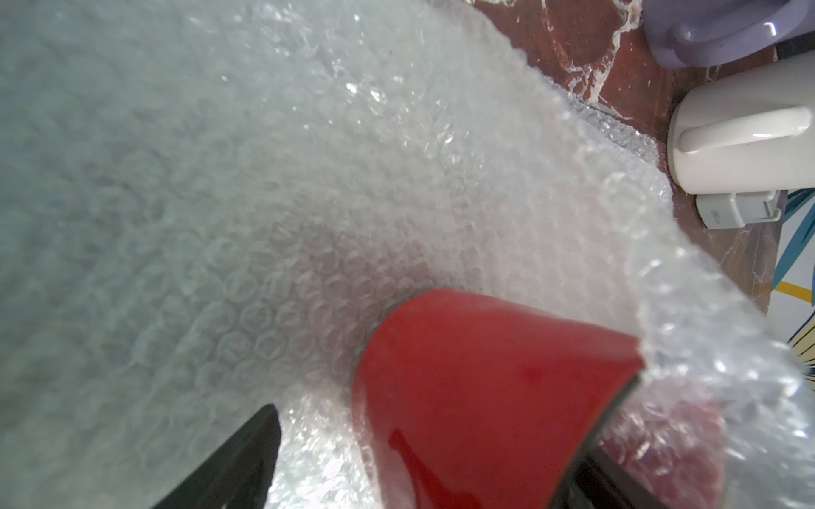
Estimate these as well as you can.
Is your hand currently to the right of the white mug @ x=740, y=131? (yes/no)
no

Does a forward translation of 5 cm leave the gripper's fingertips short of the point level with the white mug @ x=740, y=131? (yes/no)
yes

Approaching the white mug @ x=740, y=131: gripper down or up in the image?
up

